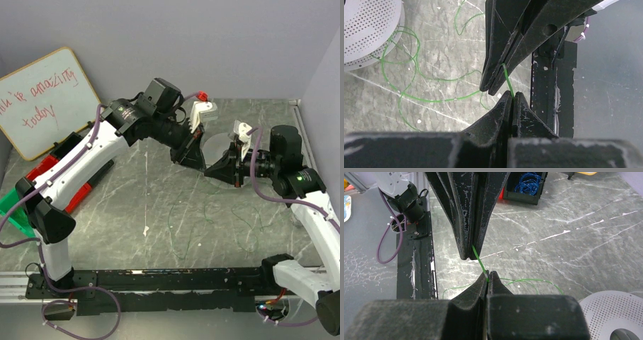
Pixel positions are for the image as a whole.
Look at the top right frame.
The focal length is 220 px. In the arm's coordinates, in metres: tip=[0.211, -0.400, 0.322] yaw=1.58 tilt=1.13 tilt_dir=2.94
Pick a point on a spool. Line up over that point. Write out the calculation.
Spool: pixel (357, 13)
Going straight down, the gripper lands at: (457, 106)
Error right in the image: about -0.164 m
Error up in the image: about 0.130 m
Image right, in the arm's axes = (cos(yaw), sin(yaw)) = (cos(1.58), sin(1.58)) = (-0.009, 1.000)
Image up, in the arm's axes = (-sin(yaw), cos(yaw)) = (-1.000, -0.009)
Move = error right * image right + error up * image up = -0.164 * (-0.009, 1.000) + 0.130 * (-1.000, -0.009) = (-0.129, -0.165) m
New position = tip + move = (0.211, -0.400) + (-0.129, -0.165) = (0.082, -0.565) m
Length of the move = sqrt((-0.129)^2 + (-0.165)^2) = 0.209 m
Lined up to begin with (within 0.02 m)? 0.209 >= 0.02, so no
